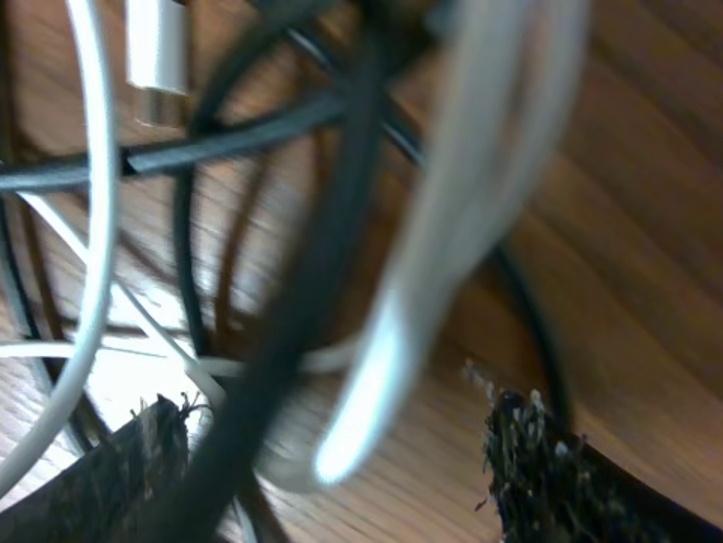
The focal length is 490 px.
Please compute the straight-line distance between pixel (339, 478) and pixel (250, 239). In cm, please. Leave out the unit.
6

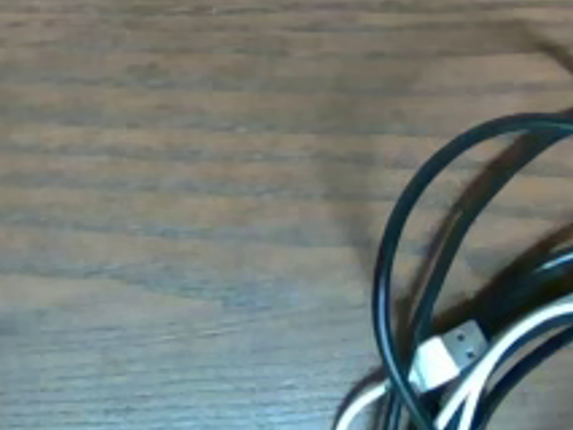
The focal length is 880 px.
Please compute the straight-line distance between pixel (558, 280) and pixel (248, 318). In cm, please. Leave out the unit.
10

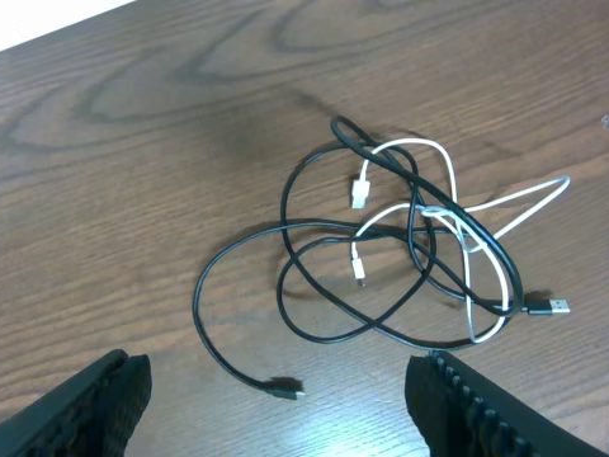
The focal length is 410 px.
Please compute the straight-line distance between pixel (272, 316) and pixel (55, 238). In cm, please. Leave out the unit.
22

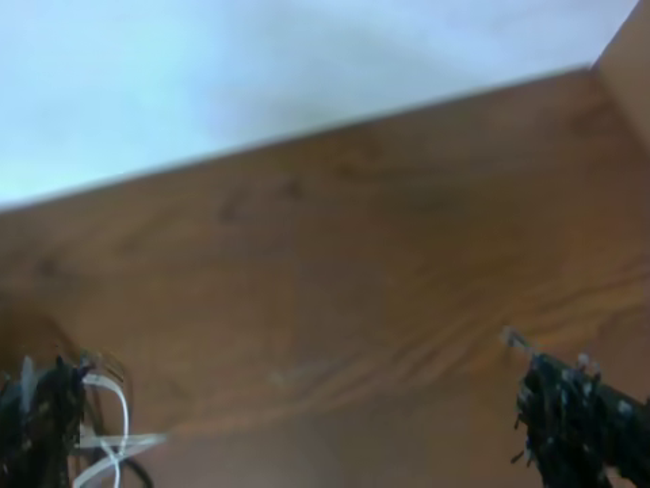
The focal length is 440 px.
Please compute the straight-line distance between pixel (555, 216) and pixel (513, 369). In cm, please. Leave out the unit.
20

